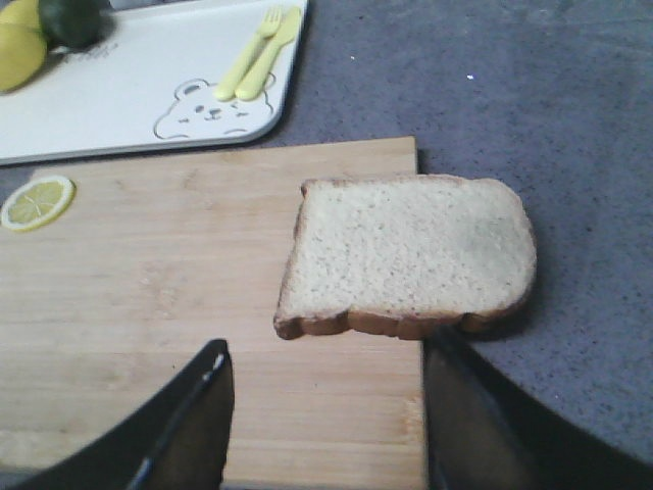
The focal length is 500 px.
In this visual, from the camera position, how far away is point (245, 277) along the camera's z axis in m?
0.31

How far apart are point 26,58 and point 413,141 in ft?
1.50

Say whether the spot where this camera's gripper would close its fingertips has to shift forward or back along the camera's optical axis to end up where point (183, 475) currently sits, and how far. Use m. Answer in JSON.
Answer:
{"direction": "back", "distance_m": 0.040}

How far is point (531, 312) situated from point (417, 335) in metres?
0.07

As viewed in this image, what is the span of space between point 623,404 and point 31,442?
0.986 feet

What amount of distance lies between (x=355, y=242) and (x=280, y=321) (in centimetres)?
6.4

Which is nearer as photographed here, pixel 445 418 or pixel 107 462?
pixel 107 462

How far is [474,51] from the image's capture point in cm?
45.4

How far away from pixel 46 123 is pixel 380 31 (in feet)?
1.14

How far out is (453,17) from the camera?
50.0 cm

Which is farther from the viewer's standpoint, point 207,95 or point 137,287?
point 207,95

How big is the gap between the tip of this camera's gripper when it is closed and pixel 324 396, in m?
0.14

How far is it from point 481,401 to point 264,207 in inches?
11.07

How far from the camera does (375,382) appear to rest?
25.2cm

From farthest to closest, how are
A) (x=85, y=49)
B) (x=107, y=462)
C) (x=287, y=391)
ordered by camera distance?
(x=85, y=49) → (x=287, y=391) → (x=107, y=462)

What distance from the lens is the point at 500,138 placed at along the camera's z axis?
0.37 meters

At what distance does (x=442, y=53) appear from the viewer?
46.3 cm

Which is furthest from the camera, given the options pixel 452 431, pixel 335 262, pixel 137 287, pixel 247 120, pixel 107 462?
pixel 247 120

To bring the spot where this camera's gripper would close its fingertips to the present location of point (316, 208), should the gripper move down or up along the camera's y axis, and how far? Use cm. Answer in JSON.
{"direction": "up", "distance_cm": 4.7}

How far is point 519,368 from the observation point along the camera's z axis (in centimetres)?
25.9

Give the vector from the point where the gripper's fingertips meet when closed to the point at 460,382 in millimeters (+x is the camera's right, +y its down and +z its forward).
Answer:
(21, -6, -29)

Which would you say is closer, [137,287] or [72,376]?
[72,376]

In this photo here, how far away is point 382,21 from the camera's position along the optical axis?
523 millimetres

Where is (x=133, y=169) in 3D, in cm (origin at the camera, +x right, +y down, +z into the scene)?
(-15.3, -5.1, 40.7)

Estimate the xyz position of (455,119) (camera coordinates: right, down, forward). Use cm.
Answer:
(10.4, -8.9, 39.8)

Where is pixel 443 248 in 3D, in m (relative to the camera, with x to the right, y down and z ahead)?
(0.066, 0.008, 0.277)

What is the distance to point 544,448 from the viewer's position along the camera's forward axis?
0.07 m
